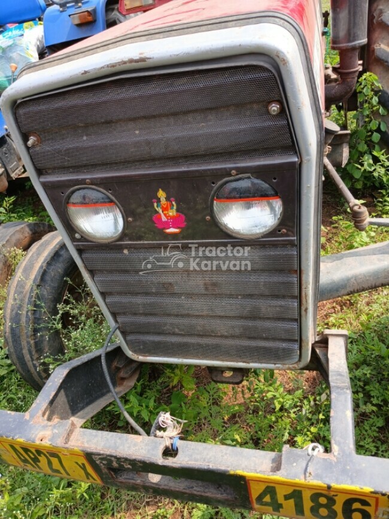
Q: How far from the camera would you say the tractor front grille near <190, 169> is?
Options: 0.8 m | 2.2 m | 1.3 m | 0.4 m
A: 1.3 m
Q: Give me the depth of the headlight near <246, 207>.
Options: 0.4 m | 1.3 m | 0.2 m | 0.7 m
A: 1.3 m
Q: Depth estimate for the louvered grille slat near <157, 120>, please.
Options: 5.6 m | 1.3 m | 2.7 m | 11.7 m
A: 1.3 m
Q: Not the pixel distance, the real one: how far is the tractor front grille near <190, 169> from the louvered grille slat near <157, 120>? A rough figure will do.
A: 0.1 m
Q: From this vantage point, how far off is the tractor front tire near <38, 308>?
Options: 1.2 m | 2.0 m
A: 2.0 m
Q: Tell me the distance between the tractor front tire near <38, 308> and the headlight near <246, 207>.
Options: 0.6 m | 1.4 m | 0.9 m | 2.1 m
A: 0.9 m
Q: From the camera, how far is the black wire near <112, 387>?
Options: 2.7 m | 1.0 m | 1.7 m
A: 1.7 m
